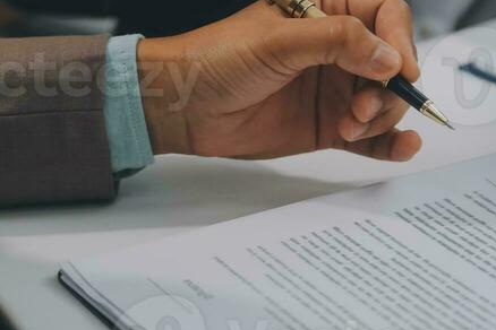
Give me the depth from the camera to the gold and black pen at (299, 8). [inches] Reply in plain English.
The estimated depth of the gold and black pen at (299, 8) from the camera is 29 in.

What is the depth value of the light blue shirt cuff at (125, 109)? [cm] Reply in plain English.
The light blue shirt cuff at (125, 109) is at a depth of 72 cm.

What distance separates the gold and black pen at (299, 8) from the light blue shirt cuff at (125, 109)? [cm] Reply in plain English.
The straight-line distance between the gold and black pen at (299, 8) and the light blue shirt cuff at (125, 109) is 9 cm.

